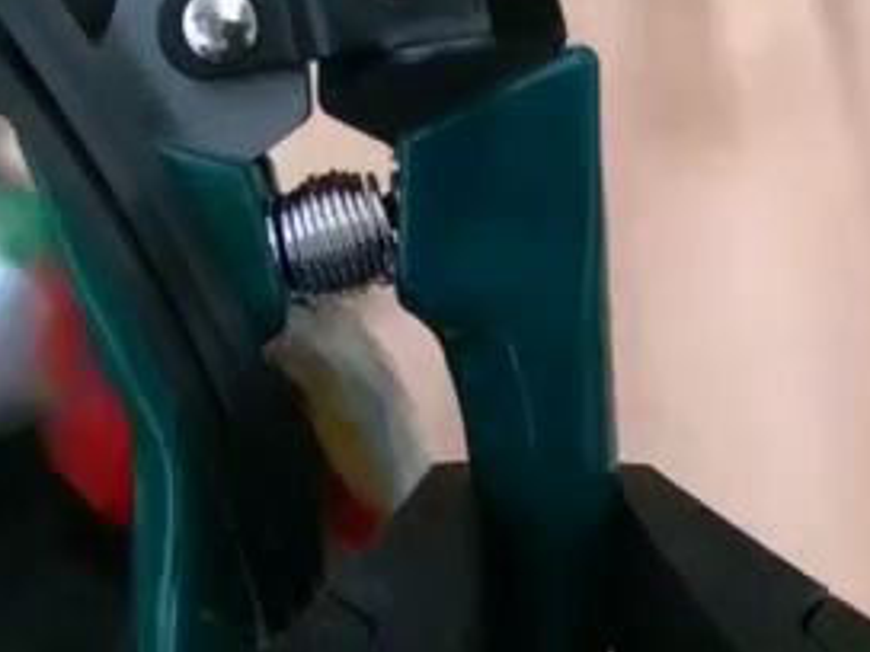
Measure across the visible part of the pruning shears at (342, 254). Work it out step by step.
Physical span: about 4.6 cm
Endpoints: (100, 353), (597, 151)
Span in pixels = sqrt((597 - 100)^2 + (353 - 151)^2) = 536 px
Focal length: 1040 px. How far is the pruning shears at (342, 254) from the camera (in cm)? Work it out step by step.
Distance from the camera = focal length * physical span / span in pixels = 1040 * 4.6 / 536 = 8.9 cm
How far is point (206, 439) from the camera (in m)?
0.089
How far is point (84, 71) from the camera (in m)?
0.082
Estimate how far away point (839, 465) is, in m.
0.362
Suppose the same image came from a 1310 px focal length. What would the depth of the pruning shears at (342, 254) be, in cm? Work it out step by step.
Distance from the camera = focal length * physical span / span in pixels = 1310 * 4.6 / 536 = 11.2 cm
